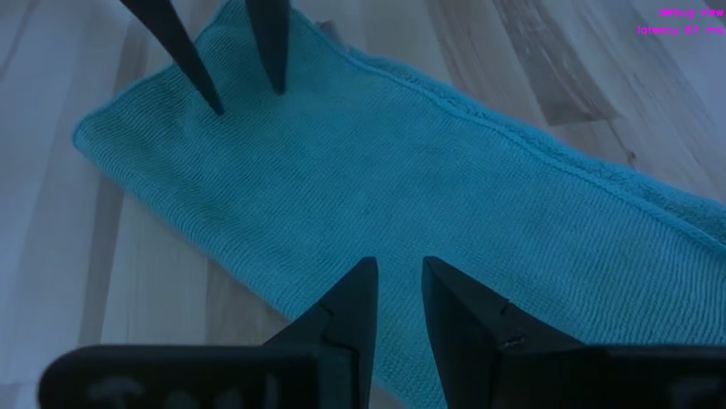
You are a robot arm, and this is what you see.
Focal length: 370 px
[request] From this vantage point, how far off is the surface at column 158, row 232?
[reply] Somewhere near 17.7 centimetres.
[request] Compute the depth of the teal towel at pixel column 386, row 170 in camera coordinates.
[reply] Estimated at 17.9 centimetres.
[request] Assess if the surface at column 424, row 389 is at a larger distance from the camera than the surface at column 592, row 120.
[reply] no
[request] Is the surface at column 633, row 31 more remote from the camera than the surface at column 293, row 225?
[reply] yes
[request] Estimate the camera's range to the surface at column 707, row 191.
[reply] Its depth is about 17.5 centimetres.
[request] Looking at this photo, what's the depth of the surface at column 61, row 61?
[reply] Roughly 23.6 centimetres.
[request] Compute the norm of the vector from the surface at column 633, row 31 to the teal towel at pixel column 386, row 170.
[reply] Roughly 18.5 centimetres.
